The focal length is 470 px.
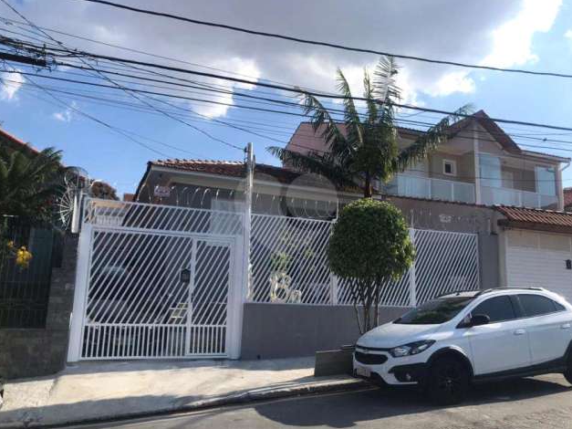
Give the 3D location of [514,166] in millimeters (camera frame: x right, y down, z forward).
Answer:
(11707, -2458, 24313)

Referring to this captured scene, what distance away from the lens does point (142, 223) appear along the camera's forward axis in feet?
29.7

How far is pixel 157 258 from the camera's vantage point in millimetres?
8801

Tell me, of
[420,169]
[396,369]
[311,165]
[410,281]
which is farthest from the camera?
[420,169]

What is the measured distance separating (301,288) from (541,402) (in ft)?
15.4

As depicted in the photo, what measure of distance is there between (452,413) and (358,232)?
3327 millimetres

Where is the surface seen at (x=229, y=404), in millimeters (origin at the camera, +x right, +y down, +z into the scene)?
(-788, 2651, 6592)

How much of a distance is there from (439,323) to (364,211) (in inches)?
97.6

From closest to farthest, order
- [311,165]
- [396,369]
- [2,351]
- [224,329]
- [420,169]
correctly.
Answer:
[396,369] → [2,351] → [224,329] → [311,165] → [420,169]

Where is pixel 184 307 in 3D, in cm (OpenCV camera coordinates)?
(-187, 171, 873)

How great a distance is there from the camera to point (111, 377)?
7489mm

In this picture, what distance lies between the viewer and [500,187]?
22.2 m

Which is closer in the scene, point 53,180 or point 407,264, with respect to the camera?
point 407,264

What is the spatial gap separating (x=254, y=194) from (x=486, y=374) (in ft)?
27.6

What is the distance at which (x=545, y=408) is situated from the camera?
19.6 feet

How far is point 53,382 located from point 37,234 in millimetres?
2524

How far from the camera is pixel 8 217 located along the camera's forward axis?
8.03 m

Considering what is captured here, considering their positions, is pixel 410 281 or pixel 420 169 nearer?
pixel 410 281

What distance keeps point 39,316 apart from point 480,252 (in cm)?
964

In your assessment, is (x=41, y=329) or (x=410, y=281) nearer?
(x=41, y=329)

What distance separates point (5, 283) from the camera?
773 centimetres

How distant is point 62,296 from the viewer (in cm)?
779

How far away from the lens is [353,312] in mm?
9904
